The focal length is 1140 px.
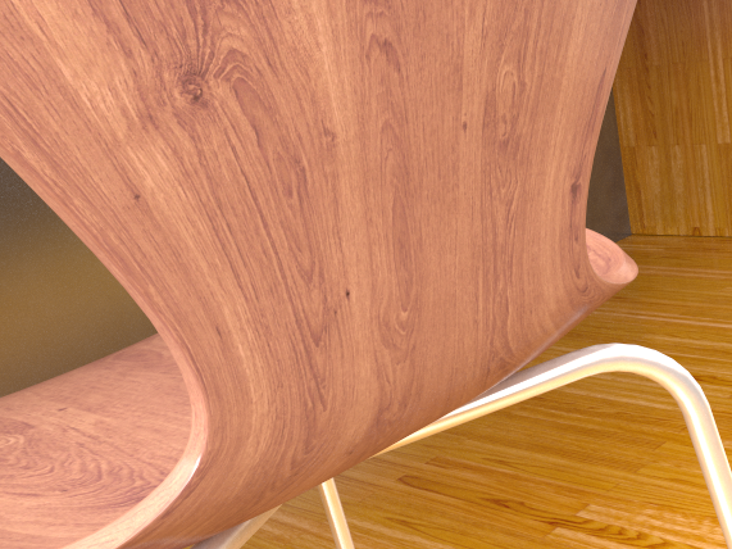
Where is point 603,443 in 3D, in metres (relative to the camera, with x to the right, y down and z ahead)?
(0.27, 0.19, 1.26)

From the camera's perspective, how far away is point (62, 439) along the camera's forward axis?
1.60 feet

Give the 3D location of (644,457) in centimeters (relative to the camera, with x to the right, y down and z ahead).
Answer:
(30, 20, 121)

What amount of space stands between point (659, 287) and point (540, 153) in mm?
1443

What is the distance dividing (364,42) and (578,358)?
200mm

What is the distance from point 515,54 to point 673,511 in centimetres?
80

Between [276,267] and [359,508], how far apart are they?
3.04 feet

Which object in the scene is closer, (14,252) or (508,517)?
(508,517)

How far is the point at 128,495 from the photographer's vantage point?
16.2 inches

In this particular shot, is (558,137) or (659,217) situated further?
(659,217)

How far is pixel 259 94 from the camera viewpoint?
0.31 metres

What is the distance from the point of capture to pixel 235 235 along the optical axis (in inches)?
12.5

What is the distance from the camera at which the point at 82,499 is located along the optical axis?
416 mm

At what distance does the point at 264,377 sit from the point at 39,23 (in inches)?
4.7

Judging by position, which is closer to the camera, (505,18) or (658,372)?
(505,18)

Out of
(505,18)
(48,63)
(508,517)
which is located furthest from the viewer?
(508,517)

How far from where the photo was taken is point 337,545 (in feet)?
2.53

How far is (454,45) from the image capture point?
1.16 feet

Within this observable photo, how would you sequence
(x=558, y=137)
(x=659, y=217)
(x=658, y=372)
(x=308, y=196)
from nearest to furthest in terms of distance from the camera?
(x=308, y=196)
(x=558, y=137)
(x=658, y=372)
(x=659, y=217)

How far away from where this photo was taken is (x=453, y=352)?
0.39 meters

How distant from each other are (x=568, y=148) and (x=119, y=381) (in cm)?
26

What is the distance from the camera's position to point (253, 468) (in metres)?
0.34

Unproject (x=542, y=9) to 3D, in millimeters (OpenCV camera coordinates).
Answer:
(60, -89, 385)
